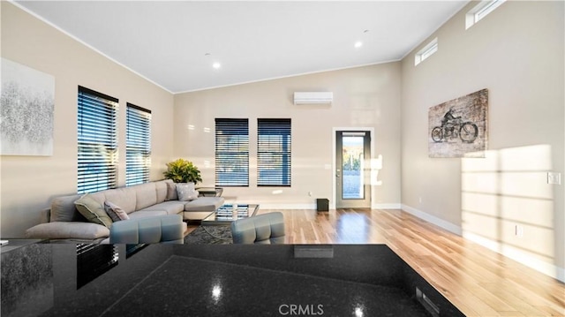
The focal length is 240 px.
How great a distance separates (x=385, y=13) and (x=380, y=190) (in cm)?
406

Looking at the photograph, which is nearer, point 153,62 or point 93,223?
point 93,223

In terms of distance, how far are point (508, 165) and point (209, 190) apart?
531 cm

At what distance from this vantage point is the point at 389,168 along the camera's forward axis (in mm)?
6359

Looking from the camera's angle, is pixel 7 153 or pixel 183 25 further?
pixel 183 25

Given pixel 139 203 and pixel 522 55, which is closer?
pixel 522 55

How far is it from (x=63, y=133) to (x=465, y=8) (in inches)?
253

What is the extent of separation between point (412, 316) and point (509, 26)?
4.43 meters

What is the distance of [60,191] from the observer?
3.25m

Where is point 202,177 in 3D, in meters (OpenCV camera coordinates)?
(-2.10, 0.51, 6.42)

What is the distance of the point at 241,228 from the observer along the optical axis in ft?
4.50

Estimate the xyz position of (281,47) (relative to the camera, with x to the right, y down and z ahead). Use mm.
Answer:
(-25, -2097, 4613)

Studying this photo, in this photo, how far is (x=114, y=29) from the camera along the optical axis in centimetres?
335

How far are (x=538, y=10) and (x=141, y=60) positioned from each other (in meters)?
5.74

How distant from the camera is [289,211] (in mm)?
6113

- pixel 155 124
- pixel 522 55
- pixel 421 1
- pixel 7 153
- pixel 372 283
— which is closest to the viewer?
pixel 372 283

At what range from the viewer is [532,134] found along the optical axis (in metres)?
2.99

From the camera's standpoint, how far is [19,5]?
8.96ft

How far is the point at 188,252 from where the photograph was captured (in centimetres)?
99

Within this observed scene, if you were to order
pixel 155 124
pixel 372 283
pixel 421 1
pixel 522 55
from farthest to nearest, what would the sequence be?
pixel 155 124, pixel 421 1, pixel 522 55, pixel 372 283

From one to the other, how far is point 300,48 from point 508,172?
12.7 feet

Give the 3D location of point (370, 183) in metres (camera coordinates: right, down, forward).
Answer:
(2.30, 0.65, 6.41)

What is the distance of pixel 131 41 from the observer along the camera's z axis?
3.70 metres
